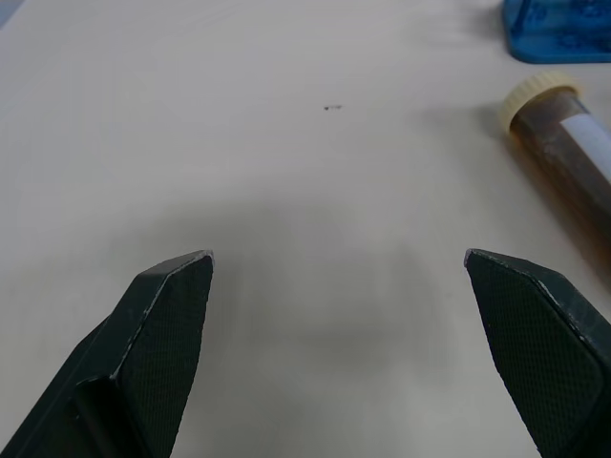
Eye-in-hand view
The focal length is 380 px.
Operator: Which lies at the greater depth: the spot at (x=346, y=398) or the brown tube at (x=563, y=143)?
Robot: brown tube at (x=563, y=143)
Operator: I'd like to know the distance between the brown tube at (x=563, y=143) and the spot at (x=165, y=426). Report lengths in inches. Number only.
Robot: 7.0
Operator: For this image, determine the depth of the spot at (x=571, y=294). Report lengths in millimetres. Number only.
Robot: 69
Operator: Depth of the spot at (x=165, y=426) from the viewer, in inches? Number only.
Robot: 2.7
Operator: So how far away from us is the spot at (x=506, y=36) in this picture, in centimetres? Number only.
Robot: 23.8
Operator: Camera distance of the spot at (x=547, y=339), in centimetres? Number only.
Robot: 6.8
